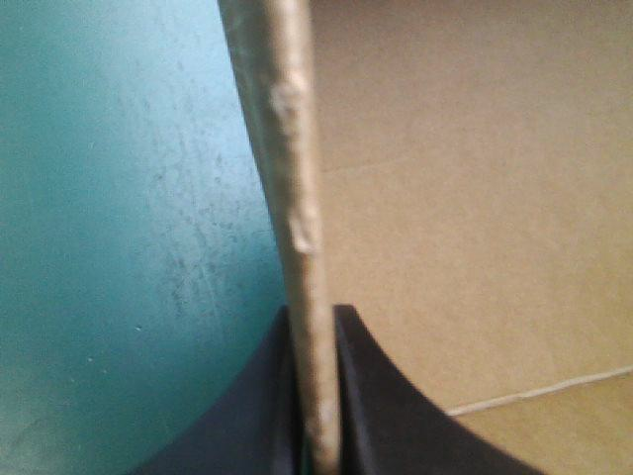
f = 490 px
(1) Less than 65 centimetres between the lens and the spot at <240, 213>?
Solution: yes
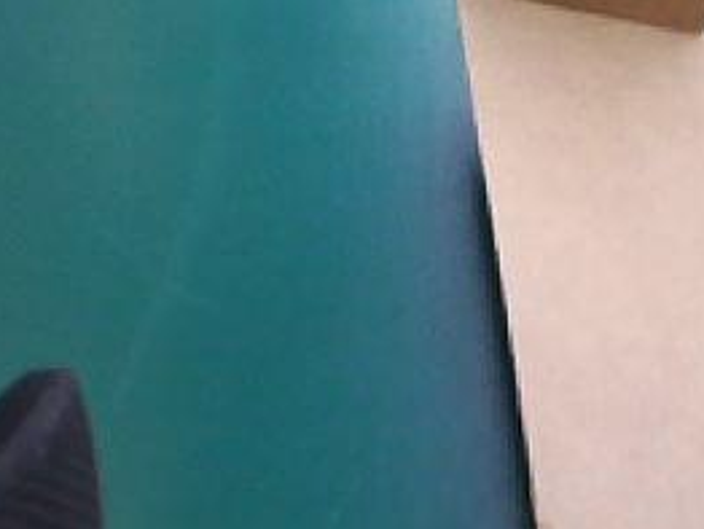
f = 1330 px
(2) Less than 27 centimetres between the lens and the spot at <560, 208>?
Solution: no
